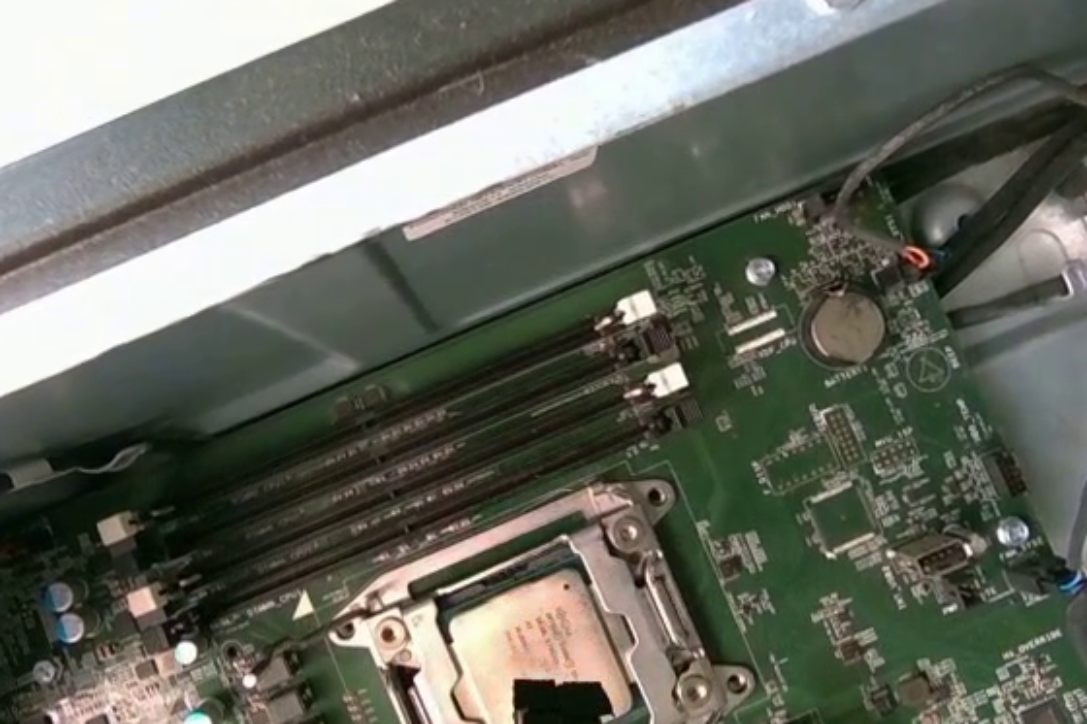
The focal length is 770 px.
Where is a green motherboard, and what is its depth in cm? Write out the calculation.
Location: (851, 495)
Endpoints: (39, 522), (1037, 522)
Span in pixels = 1037 - 39 = 998 px
Actual span: about 28.1 cm
Depth = focal length * actual span / span in pixels = 770 * 28.1 / 998 = 21.7 cm
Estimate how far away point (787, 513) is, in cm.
21.4
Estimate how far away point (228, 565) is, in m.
0.214
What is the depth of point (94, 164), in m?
0.066
